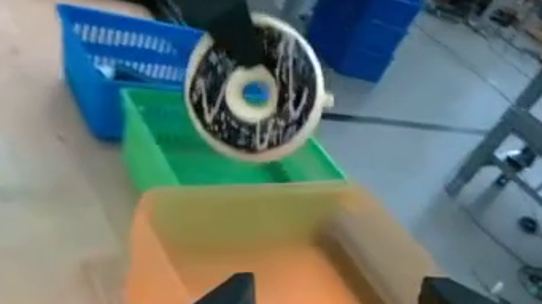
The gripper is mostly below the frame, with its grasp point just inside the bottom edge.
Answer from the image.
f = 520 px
The axial distance from the jaws to the chocolate donut at <255, 89> is 22.8 centimeters.
